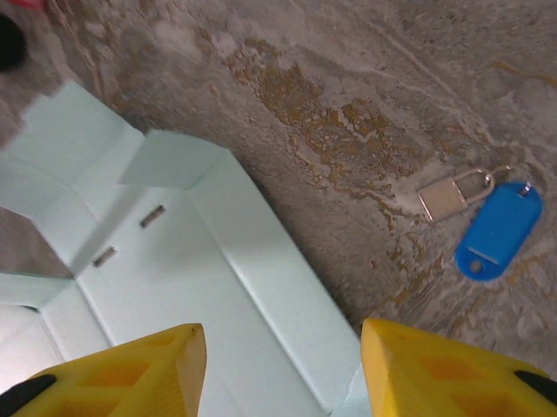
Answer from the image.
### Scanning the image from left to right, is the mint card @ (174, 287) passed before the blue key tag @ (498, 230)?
yes

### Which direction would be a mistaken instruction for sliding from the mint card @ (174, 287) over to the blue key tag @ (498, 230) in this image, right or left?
left

